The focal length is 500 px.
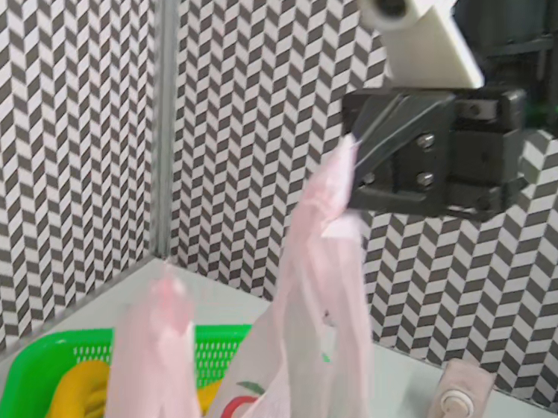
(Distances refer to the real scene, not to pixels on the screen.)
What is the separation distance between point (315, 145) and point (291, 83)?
0.335 ft

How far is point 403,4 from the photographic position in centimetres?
28.8

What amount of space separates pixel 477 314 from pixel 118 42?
679mm

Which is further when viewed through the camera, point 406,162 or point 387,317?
point 387,317

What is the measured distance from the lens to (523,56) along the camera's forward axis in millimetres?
364

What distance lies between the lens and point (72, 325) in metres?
0.75

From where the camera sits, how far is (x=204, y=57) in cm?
86.3

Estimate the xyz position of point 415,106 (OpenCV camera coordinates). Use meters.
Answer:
(0.072, -0.054, 0.299)

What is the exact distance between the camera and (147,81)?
2.882ft

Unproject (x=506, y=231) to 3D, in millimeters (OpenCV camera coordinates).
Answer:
(303, 26, 788)

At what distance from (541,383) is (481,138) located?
2.154 ft

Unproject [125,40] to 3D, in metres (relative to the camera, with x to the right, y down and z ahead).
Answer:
(-0.255, -0.263, 0.799)

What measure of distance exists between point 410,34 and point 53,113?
558 millimetres

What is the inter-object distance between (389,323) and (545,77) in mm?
591

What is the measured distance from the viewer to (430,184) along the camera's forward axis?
1.012 ft

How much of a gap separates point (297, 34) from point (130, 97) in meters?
0.30

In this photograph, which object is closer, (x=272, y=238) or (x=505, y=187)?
(x=505, y=187)

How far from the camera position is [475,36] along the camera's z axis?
35.7 centimetres

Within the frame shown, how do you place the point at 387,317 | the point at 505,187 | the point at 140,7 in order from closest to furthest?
the point at 505,187
the point at 140,7
the point at 387,317

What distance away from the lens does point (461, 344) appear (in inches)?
33.98

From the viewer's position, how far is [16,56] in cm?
60.3

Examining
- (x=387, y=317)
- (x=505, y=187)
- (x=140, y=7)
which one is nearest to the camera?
(x=505, y=187)
